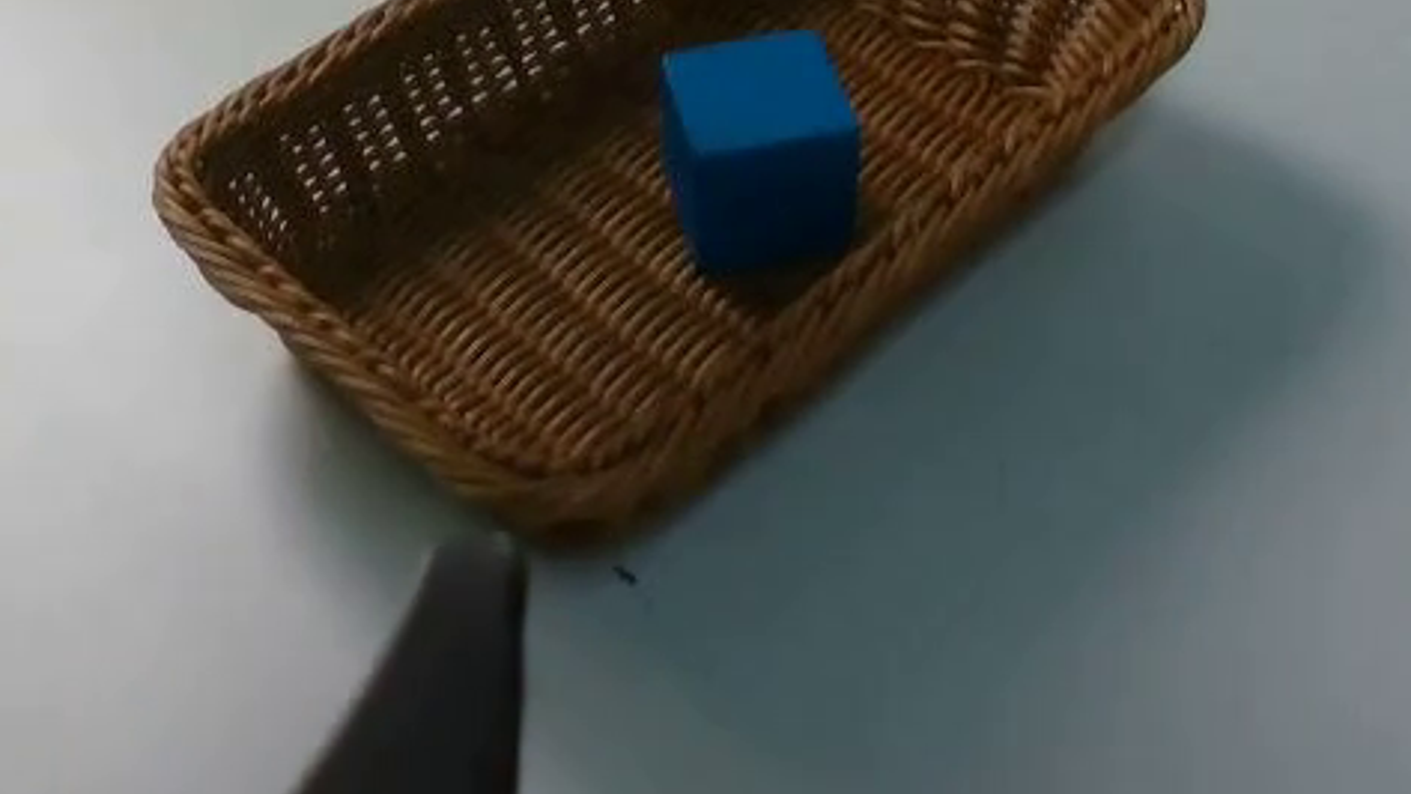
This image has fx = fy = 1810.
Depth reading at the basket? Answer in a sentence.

I'd estimate 18.0 in.

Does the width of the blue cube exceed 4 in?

No

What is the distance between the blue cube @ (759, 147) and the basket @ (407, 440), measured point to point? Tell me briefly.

~5.6 in

